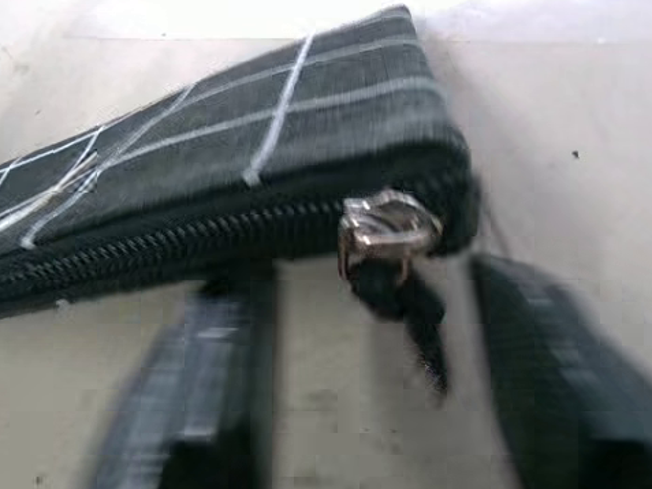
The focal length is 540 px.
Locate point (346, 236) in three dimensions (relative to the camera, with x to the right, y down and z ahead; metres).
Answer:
(0.003, -0.001, 0.078)

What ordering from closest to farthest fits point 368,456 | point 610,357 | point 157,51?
point 610,357 < point 368,456 < point 157,51

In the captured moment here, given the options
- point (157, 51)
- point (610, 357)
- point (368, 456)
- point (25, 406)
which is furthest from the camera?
point (157, 51)

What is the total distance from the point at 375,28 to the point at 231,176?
0.230 ft

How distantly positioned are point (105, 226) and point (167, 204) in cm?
1.3

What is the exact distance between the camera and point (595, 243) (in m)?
0.12

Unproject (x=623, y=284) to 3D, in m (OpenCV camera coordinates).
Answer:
(0.061, 0.008, 0.112)

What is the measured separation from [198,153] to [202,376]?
1.96 inches

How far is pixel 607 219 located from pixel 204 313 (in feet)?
0.31

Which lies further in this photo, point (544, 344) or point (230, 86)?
point (230, 86)

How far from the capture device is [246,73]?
5.52 inches

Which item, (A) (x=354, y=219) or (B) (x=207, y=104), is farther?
(B) (x=207, y=104)

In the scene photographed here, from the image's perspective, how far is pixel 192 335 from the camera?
67mm

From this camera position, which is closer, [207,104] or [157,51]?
[207,104]

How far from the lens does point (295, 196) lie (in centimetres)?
7.9

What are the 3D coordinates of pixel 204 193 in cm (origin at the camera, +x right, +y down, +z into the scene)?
(-1.9, -0.8, 8.3)

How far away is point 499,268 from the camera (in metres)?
0.08

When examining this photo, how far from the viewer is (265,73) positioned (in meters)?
0.14

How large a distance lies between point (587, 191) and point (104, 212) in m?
0.10

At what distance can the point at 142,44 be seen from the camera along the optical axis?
0.724 ft

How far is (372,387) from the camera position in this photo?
10.6 centimetres

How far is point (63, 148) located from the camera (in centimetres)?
17.1

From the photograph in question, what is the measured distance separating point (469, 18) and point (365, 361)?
0.386 feet
